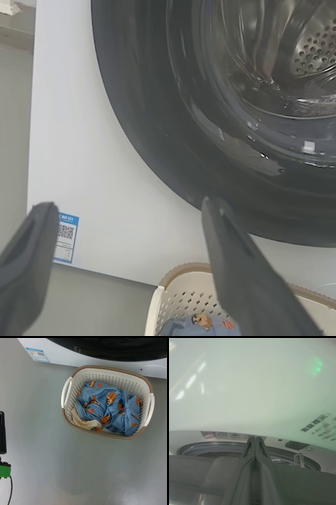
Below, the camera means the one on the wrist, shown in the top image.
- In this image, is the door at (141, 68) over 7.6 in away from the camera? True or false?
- true
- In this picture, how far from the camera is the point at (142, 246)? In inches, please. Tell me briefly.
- Relative to the camera, the point at (142, 246) sits at a depth of 20.5 in.
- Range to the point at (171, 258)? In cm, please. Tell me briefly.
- From where the picture was taken, the point at (171, 258) is about 53.1 cm away.
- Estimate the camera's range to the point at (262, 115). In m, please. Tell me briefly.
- In camera coordinates, the point at (262, 115) has a depth of 0.405 m.
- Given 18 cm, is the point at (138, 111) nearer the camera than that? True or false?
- false
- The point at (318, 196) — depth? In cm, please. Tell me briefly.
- Seen from the camera, the point at (318, 196) lies at a depth of 40.4 cm.
